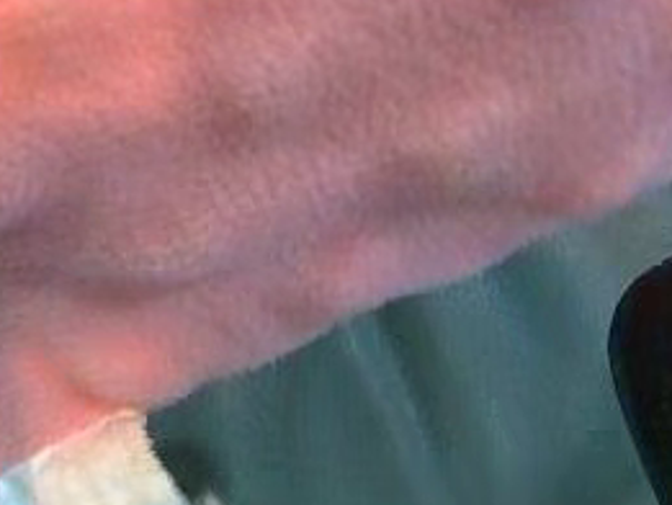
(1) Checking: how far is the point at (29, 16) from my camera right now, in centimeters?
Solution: 8.3 centimeters.
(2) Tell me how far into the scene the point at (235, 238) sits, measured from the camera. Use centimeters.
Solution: 9.8 centimeters.
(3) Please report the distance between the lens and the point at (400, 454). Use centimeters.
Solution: 17.8 centimeters.
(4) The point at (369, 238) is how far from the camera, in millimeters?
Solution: 104 millimeters.
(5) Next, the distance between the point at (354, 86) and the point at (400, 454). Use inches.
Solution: 4.0 inches.
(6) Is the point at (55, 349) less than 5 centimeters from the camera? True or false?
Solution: False.
